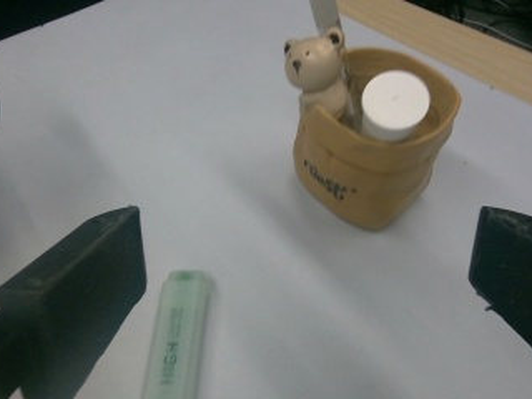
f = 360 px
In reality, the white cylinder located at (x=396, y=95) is 1.0in wide.
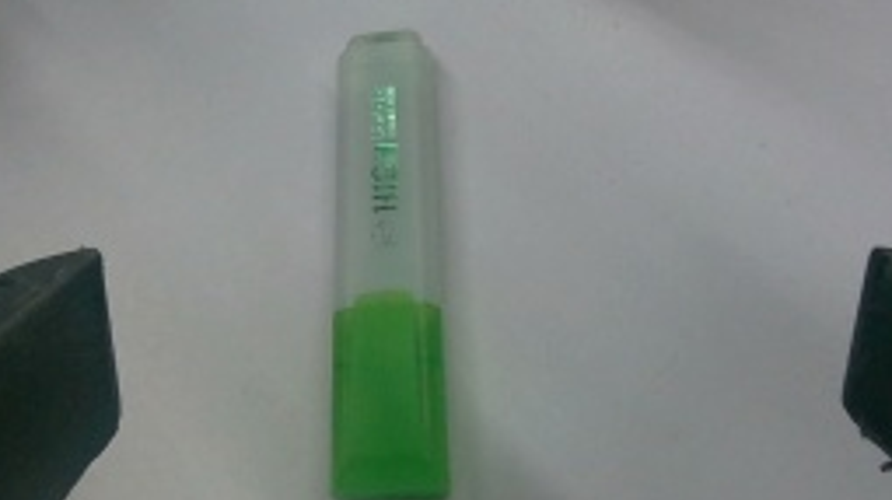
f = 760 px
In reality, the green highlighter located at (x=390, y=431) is 0.9in wide.
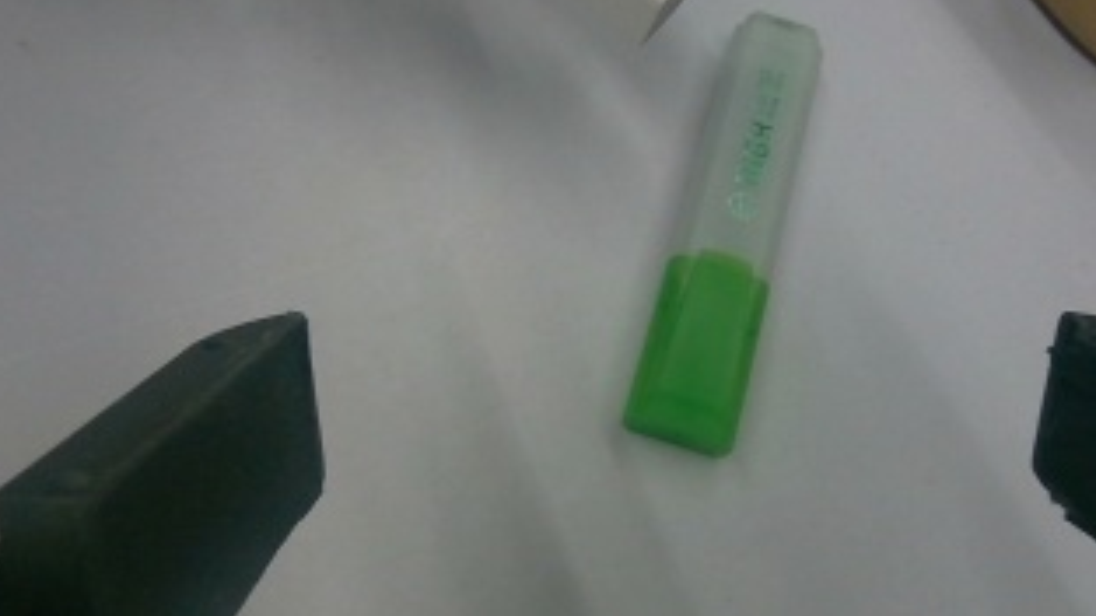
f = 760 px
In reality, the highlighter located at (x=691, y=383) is 0.8in wide.
